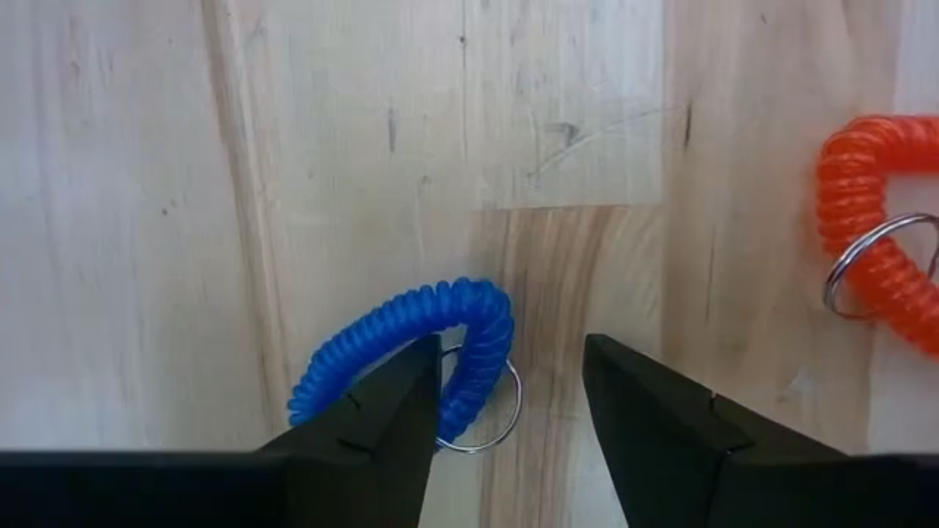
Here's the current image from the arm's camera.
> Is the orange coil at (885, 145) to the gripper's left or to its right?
right
